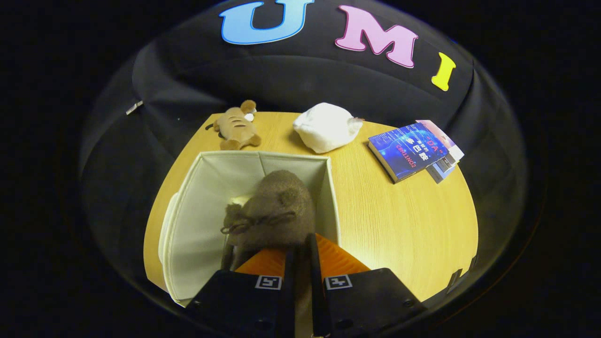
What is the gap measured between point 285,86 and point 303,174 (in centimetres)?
48.0

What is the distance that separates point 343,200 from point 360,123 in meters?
0.22

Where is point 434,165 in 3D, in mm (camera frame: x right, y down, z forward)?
(456, -38, 398)

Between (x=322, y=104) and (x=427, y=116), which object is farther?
(x=427, y=116)

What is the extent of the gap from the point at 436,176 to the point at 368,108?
430 mm

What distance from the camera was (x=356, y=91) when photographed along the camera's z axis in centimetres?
51.2

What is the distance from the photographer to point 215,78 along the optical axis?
0.43 meters

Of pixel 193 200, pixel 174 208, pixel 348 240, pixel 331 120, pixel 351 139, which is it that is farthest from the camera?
pixel 351 139

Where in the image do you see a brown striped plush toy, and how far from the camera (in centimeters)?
(236, 126), 39.7 centimeters

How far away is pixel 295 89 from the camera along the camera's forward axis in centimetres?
51.4

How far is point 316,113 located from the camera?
0.36 meters

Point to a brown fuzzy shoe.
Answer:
(275, 206)

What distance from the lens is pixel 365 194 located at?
361 mm

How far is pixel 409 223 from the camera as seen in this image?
0.31 m

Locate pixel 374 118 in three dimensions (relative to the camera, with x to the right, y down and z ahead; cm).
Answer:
(33.0, -30.4, 62.6)

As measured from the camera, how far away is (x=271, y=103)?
0.57m

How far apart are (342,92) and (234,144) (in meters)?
0.46

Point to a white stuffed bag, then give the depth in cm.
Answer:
[326,126], 35.0 cm

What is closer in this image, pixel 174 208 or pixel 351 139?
pixel 174 208

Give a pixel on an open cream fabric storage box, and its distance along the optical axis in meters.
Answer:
[197, 206], 0.184 meters

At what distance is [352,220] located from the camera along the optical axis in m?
0.32
